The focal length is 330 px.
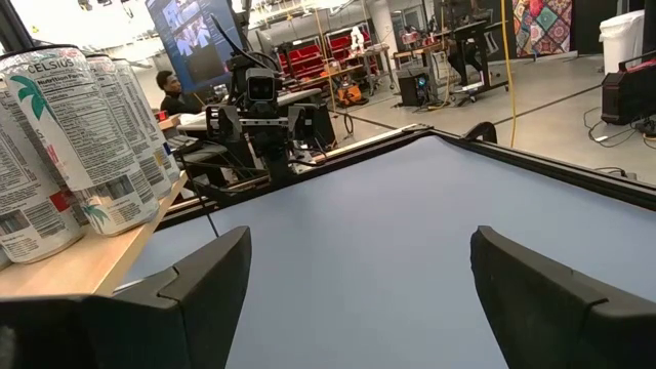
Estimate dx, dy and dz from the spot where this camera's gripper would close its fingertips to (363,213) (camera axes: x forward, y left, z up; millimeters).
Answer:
(445, -42, -26)

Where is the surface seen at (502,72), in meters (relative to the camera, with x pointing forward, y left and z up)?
(5.146, -2.664, 1.784)

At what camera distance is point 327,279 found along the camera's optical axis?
16.42 inches

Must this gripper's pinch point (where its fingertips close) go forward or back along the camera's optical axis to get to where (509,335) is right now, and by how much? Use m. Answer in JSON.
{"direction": "back", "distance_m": 0.025}

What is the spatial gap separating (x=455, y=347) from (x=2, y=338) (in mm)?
310

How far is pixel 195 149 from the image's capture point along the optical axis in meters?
1.25

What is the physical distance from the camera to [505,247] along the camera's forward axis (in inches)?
3.45

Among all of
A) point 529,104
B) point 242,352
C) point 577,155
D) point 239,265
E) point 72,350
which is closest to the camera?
point 72,350

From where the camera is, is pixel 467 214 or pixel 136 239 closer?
pixel 136 239

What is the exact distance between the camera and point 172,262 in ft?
1.88

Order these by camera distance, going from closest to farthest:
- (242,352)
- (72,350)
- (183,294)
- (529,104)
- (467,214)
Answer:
1. (72,350)
2. (183,294)
3. (242,352)
4. (467,214)
5. (529,104)

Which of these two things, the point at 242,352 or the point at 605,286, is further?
the point at 242,352

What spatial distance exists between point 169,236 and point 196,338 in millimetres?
697

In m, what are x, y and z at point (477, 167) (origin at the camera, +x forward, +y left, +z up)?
(0.597, -0.262, 0.035)

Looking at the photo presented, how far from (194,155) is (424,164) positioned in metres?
0.85

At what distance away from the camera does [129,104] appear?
34.2 centimetres

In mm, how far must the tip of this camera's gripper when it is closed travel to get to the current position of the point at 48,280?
264

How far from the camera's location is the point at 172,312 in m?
0.06

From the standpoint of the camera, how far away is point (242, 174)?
45.54 inches

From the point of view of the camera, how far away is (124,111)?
0.33 meters

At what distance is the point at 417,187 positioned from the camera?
1.930 feet

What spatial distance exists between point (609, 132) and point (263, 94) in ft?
10.40

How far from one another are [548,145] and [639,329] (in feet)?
10.74

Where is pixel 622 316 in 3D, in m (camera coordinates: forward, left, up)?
(0.056, -0.049, -0.022)

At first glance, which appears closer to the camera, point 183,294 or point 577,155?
point 183,294

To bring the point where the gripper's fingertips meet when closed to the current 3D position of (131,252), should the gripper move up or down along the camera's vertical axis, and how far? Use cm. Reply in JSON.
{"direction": "down", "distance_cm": 3.3}

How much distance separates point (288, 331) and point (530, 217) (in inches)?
12.92
